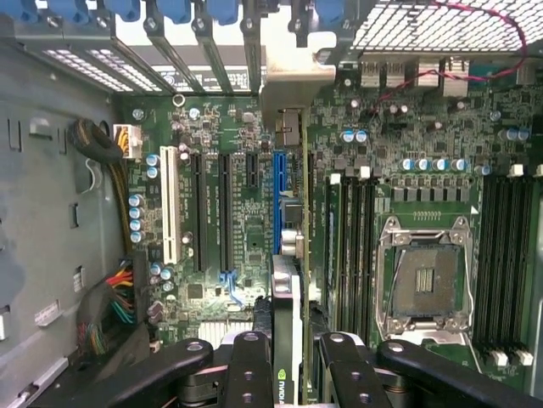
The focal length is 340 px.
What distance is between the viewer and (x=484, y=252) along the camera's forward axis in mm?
261

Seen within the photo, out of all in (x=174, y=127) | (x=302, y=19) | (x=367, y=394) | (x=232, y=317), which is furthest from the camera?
(x=232, y=317)

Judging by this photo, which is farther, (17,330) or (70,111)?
(70,111)

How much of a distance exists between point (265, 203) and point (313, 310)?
12.5 cm

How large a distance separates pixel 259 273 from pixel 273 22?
179 millimetres

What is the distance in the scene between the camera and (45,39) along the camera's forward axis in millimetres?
140

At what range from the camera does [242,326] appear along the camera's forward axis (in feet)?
0.866

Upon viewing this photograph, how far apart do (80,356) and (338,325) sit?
181 millimetres

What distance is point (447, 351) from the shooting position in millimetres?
275

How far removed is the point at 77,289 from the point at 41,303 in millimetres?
33

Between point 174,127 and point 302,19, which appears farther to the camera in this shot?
point 174,127

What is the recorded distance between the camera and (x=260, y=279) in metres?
0.263

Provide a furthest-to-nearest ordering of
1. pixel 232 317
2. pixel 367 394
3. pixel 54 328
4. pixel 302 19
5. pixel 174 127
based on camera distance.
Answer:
pixel 232 317 → pixel 174 127 → pixel 54 328 → pixel 302 19 → pixel 367 394

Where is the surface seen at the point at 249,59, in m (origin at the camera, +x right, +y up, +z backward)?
(-0.011, 0.077, -0.173)

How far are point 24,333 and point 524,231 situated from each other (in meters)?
0.337

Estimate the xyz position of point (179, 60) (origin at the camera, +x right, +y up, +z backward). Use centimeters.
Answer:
(-4.8, 7.7, -17.4)

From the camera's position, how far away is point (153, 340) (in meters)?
0.264

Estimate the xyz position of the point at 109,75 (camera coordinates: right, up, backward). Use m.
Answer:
(-0.093, 0.077, -0.192)

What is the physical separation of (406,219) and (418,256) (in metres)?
0.031

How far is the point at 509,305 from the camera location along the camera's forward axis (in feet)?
0.880

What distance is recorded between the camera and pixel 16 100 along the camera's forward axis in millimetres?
150

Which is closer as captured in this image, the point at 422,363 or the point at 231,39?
the point at 422,363

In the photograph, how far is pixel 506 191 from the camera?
0.258 meters
